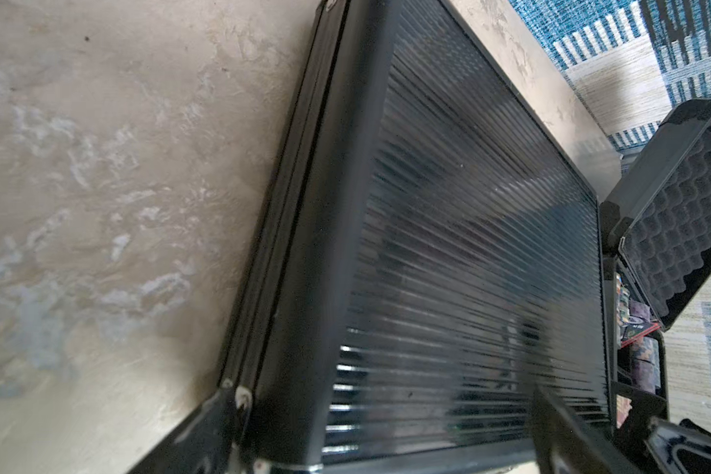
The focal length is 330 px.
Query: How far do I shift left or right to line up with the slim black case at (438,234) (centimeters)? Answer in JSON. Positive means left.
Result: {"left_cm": -2.4}
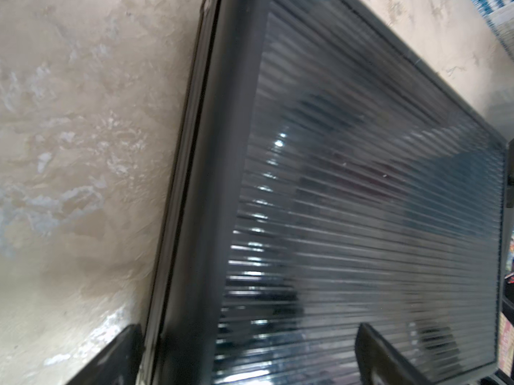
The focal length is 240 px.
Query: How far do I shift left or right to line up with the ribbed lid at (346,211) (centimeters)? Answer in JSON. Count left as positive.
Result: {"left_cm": -4.9}
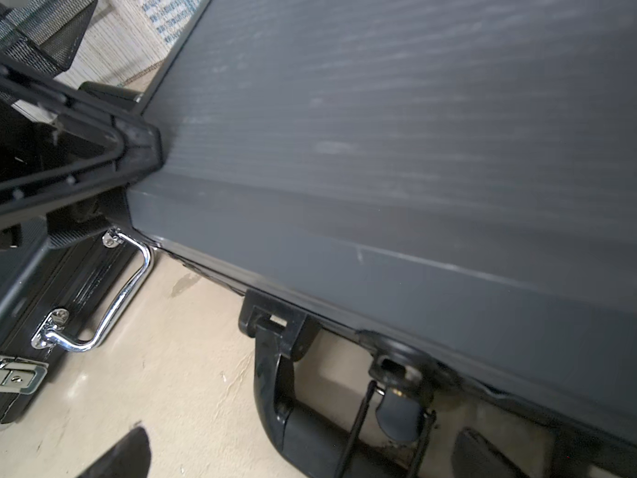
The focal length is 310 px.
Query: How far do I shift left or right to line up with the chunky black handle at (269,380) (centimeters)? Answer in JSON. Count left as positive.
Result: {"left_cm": 1.7}
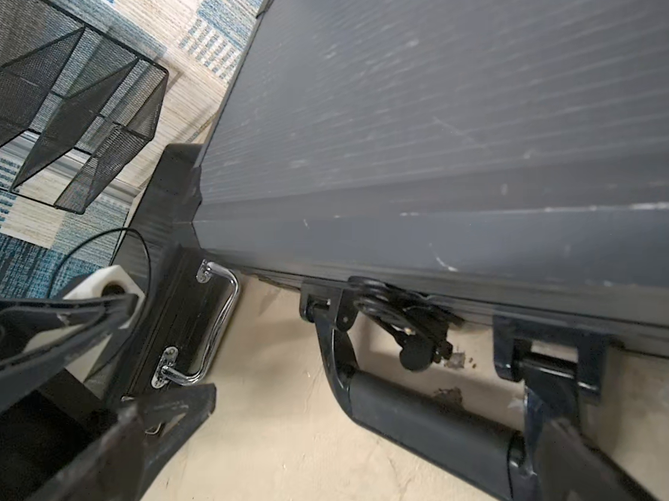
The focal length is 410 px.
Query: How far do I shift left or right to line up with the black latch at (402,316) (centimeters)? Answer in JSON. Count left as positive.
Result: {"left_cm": -2.3}
